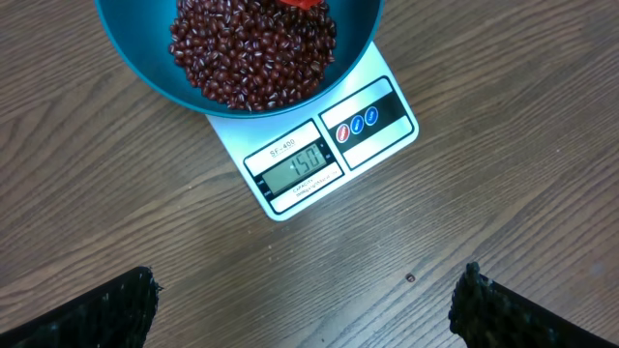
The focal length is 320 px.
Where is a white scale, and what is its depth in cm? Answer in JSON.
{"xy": [304, 150], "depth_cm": 26.4}
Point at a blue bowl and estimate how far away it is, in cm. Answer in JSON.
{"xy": [136, 19], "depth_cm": 20.5}
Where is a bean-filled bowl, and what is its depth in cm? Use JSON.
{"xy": [242, 58], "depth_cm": 21.7}
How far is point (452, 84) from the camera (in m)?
0.293
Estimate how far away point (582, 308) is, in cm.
29.8
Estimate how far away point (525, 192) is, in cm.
29.6
